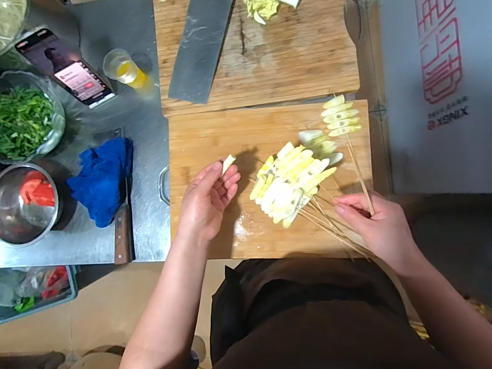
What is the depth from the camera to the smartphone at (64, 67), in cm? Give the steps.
Opposite edges: (27, 34), (104, 102)
Actual size across the line of sight: about 20.3 cm
Size in the image = sqrt((104 - 27)^2 + (102 - 34)^2) = 103 px
Focal length: about 240 px
Distance from the camera = focal length * actual size / size in the image = 240 * 20.3 / 103 = 47.3 cm
